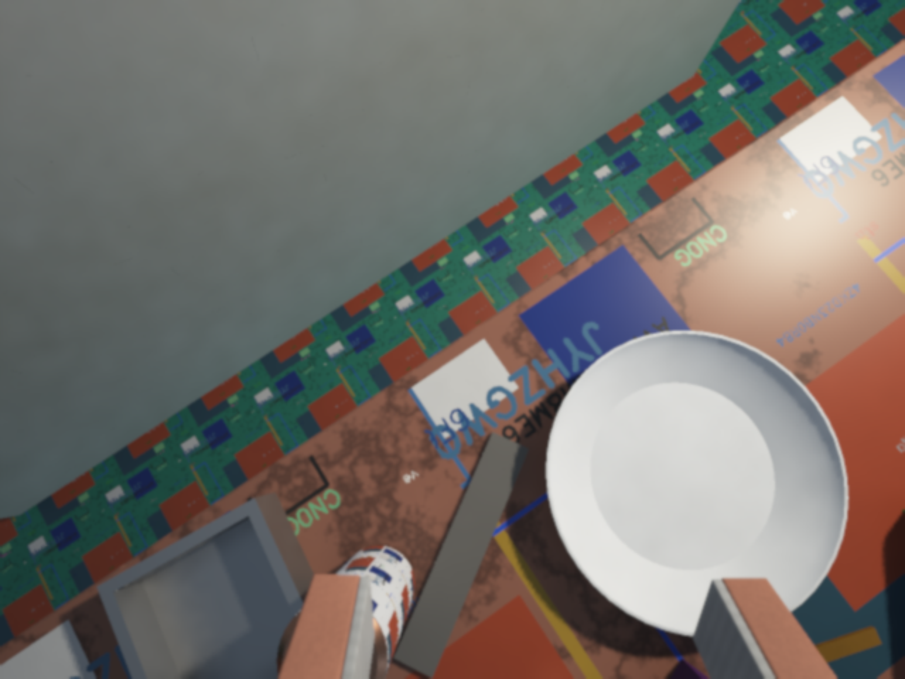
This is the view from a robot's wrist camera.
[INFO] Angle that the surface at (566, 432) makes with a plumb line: 54°
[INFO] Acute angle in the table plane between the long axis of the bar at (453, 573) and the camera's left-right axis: 65°
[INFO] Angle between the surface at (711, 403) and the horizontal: 0°
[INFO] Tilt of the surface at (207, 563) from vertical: 90°
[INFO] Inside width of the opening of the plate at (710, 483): 20 cm
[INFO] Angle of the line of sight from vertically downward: 11°
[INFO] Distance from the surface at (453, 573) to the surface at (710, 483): 20 cm
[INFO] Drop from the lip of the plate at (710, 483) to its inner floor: 2 cm
